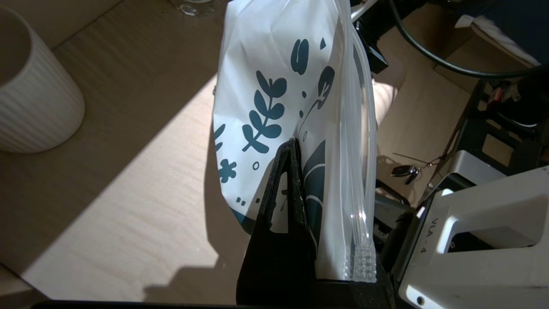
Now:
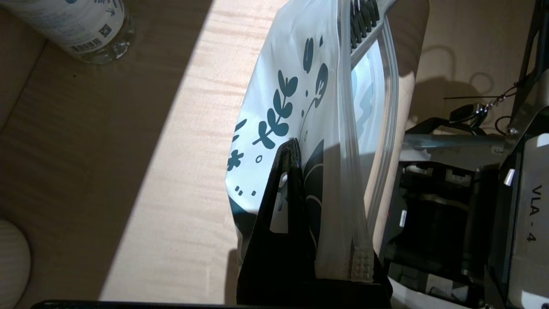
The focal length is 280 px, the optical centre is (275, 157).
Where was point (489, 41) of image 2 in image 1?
[429, 143]
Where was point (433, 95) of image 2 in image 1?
[380, 166]
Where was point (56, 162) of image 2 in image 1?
[127, 62]
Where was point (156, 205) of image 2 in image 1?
[195, 120]
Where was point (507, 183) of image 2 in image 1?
[418, 215]
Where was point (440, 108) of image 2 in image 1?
[382, 178]
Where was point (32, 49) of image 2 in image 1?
out of view
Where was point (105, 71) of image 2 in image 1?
[187, 20]
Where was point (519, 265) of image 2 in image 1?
[411, 268]
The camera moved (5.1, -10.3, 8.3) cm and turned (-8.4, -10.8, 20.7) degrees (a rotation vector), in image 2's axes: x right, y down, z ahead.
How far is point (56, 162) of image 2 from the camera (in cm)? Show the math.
In image 1: (127, 62)
Lens distortion: small
Without the rotation = (127, 62) rotated by (8.4, 10.8, -20.7) degrees = (154, 74)
Shift in x = 154 − 56 = 98 px
Pixels from centre = 154 − 275 = -121 px
Depth = (focal length × move right − pixels from centre × move ahead) ÷ shift = (280 × 5.1 − (-121) × 8.3) ÷ 98 = (1428 − (-1004.3)) ÷ 98 = 2432.3 ÷ 98 = 24.8 cm
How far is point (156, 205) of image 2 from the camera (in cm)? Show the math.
In image 1: (195, 120)
Lens distortion: small
Without the rotation = (195, 120) rotated by (8.4, 10.8, -20.7) degrees = (233, 101)
Shift in y = 101 − 205 = -104 px
Pixels from centre = 101 − 157 = -56 px
Depth = (focal length × move down − pixels from centre × move ahead) ÷ shift = (280 × (-10.3) − (-56) × 8.3) ÷ (-104) = (-2884 − (-464.8)) ÷ (-104) = -2419.2 ÷ (-104) = 23.3 cm
